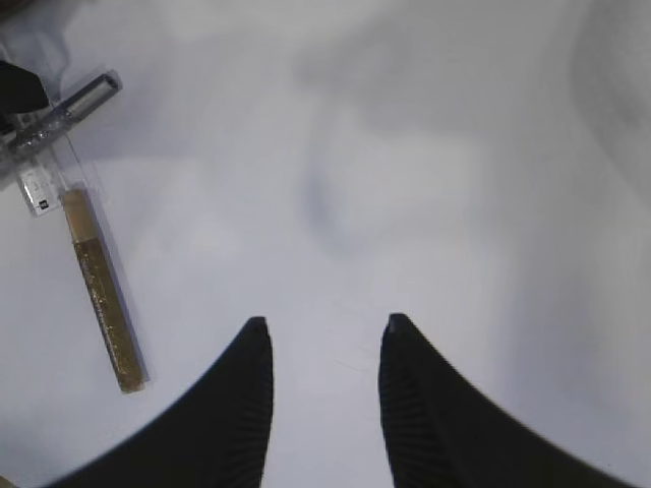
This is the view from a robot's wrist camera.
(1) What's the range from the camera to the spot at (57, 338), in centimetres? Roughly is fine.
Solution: 33cm
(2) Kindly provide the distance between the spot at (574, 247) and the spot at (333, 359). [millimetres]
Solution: 152mm
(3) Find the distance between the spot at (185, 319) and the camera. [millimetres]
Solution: 313mm
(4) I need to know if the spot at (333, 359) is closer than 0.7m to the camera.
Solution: yes
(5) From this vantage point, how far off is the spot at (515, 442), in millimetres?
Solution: 69mm
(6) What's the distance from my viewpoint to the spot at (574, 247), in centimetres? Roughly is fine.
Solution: 28cm
